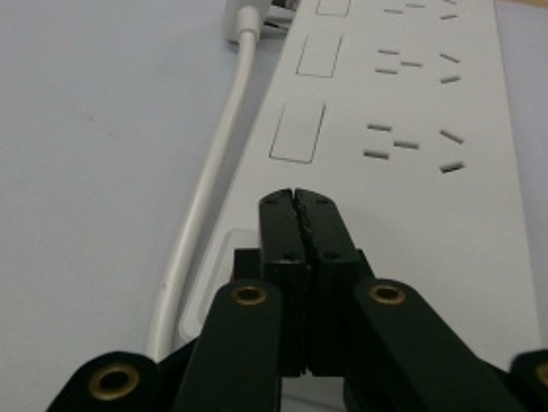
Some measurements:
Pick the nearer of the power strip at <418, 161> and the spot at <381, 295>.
The spot at <381, 295>.
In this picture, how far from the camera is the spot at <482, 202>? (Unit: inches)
4.9 in.
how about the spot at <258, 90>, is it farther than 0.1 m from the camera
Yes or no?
Yes.
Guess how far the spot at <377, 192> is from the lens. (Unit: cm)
12.7 cm.
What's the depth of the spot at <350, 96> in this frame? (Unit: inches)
6.0 in.
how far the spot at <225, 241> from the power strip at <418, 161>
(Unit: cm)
6.5 cm.
